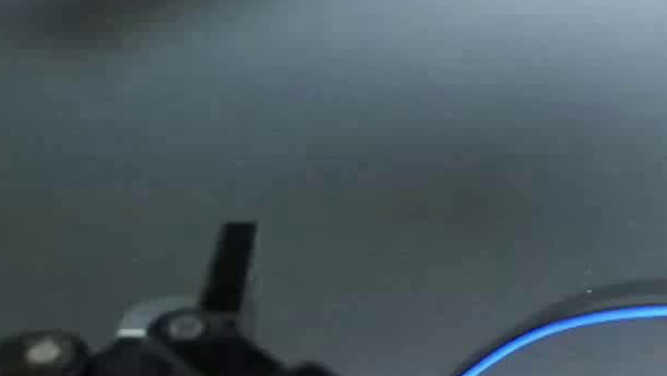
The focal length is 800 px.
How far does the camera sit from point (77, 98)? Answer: Roughly 21.9 in.
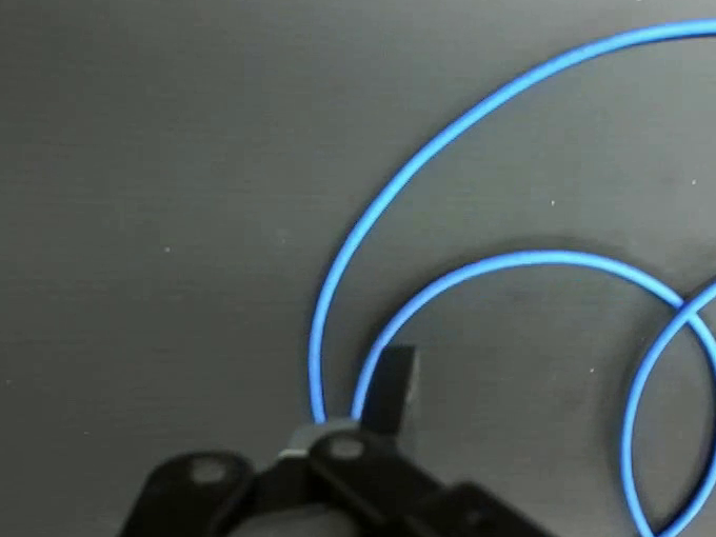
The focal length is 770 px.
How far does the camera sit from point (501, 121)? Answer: Roughly 13.5 in.
